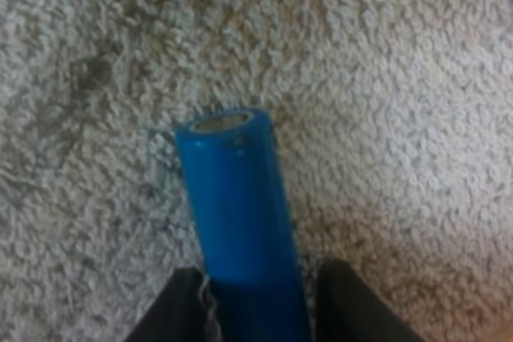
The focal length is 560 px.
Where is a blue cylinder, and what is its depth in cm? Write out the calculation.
Pixel: (226, 148)
Edges: (199, 239), (289, 221)
Apparent span = sqrt((289 - 199)**2 + (239 - 221)**2) = 92 px
Physical span ~ 1.4 cm
Distance = focal length * physical span / apparent span = 560 * 1.4 / 92 = 8.5 cm
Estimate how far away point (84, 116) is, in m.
0.11
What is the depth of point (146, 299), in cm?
12.2
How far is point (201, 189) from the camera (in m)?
0.08
